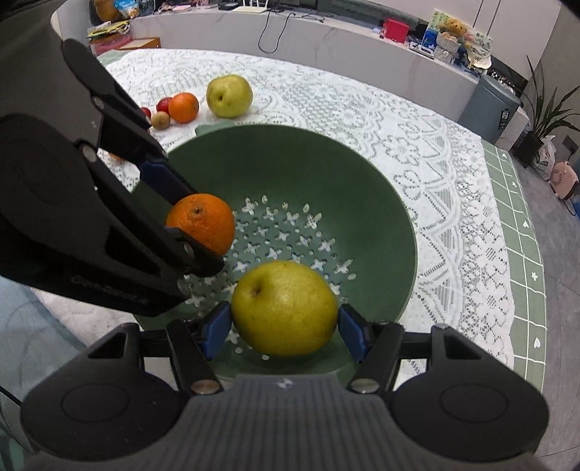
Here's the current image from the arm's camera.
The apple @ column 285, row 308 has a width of 0.05 m.
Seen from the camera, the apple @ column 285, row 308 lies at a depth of 0.12 m.
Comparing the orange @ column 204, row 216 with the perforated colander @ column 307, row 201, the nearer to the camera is the orange.
